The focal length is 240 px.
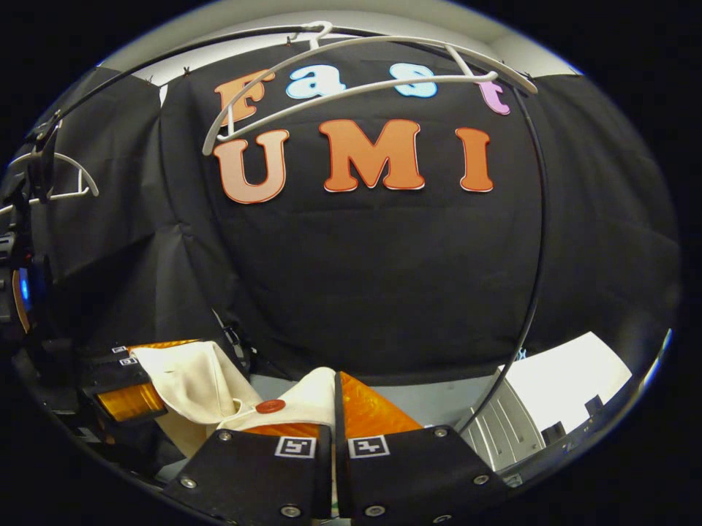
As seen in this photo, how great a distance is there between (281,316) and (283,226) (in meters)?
0.420

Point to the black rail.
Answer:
(542, 241)

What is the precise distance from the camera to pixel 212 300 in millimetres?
872

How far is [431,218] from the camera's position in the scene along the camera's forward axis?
746 millimetres

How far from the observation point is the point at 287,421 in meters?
0.080

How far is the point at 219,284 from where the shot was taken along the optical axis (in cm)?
85.9

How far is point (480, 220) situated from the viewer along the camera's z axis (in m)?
0.737

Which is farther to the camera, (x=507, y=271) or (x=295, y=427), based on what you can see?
(x=507, y=271)

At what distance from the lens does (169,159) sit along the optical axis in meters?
0.615

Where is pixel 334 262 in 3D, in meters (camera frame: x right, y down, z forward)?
(-0.057, -0.002, 0.815)

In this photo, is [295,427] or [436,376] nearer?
[295,427]

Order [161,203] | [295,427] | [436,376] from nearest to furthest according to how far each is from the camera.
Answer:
[295,427]
[161,203]
[436,376]

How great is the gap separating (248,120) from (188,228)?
1.751 ft

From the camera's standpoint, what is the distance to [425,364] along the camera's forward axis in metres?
0.934

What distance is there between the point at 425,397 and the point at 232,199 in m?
1.229

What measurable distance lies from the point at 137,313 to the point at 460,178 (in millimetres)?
1345

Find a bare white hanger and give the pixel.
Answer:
(363, 88)

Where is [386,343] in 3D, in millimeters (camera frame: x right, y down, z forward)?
(152, 374, 904)

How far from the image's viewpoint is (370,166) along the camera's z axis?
69.4 cm
